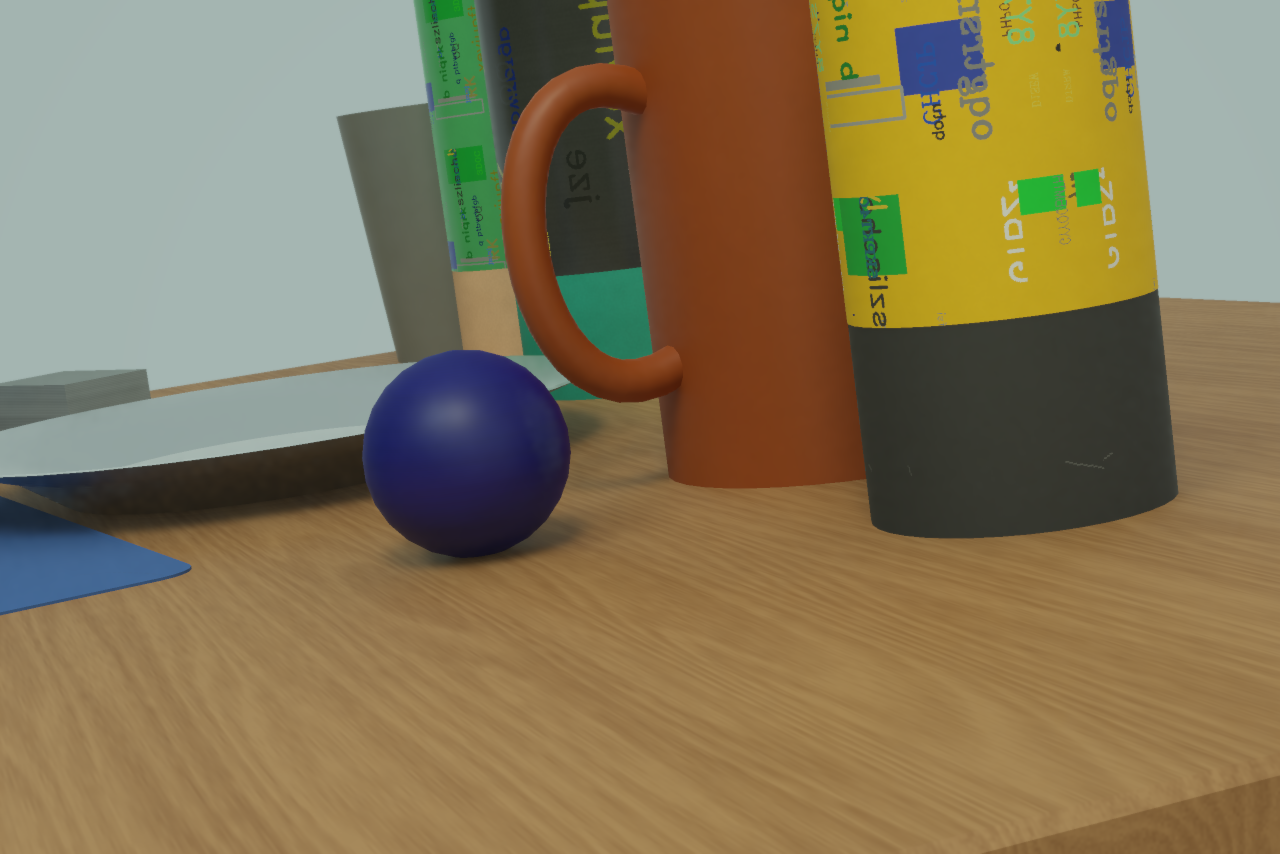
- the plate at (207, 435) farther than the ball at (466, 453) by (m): 0.245
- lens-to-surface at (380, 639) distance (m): 0.393
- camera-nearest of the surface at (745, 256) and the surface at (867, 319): surface at (867, 319)
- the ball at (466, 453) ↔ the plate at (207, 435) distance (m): 0.264
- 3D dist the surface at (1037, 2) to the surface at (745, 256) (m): 0.111
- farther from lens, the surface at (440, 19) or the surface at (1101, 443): surface at (440, 19)
